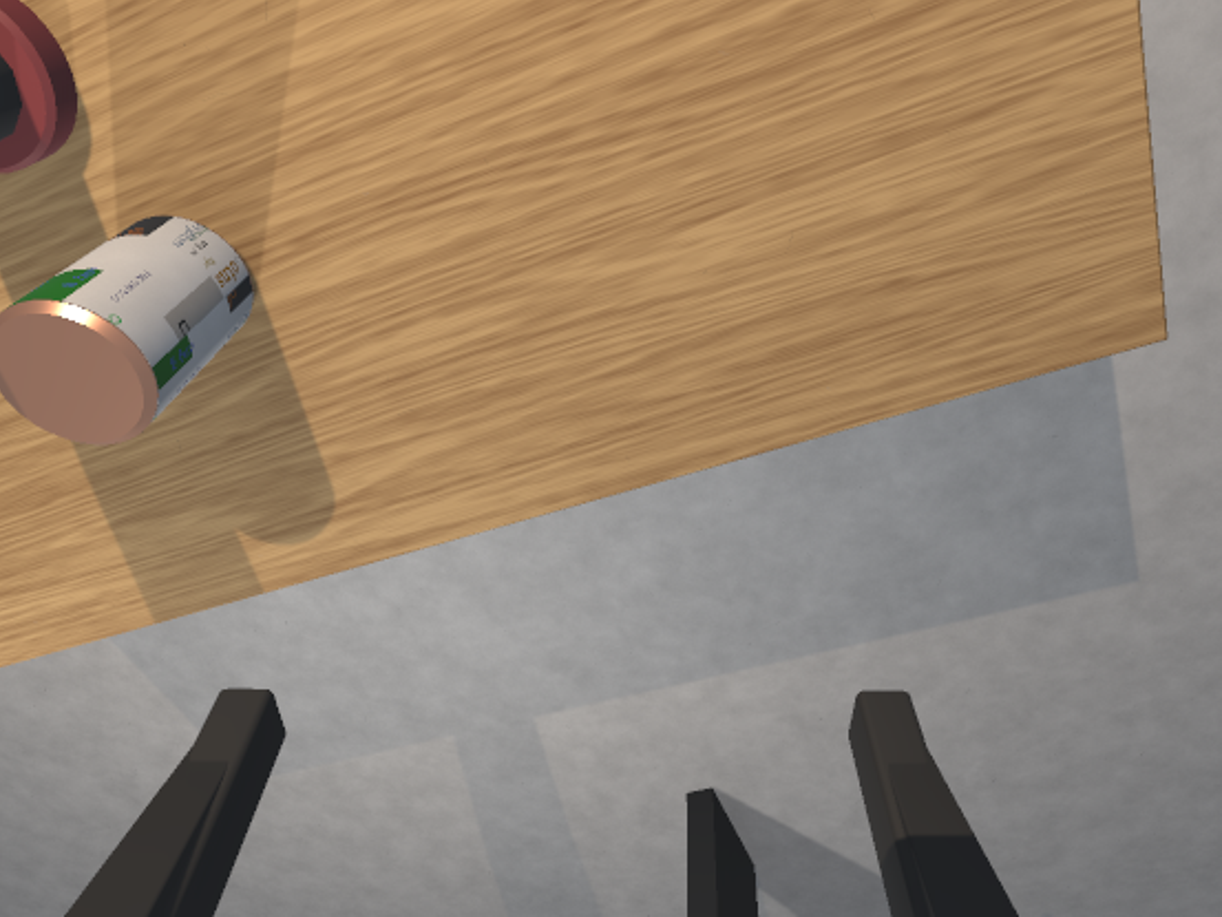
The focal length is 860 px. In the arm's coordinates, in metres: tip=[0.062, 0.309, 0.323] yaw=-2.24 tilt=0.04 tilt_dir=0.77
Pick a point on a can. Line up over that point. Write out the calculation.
Can: at (120, 330)
Spot straight below the gripper: (644, 117)
Gap right in the image ≈ -0.219 m
Gap up in the image ≈ -0.066 m
Image right, in the arm's axes = (cos(yaw), sin(yaw)) = (cos(-2.24), sin(-2.24)) = (-0.620, -0.784)
Image up, in the arm's axes = (-sin(yaw), cos(yaw)) = (0.784, -0.620)
Move = gap right * image right + gap up * image up = -0.219 * (-0.620, -0.784) + (-0.066) * (0.784, -0.620) = (0.084, 0.213) m
Target = tip + move = (0.062, 0.309) + (0.084, 0.213) = (0.146, 0.522) m
Length of the move = sqrt(0.084^2 + 0.213^2) = 0.229 m
Lined up to begin with (within 0.02 m)? 0.229 >= 0.02, so no
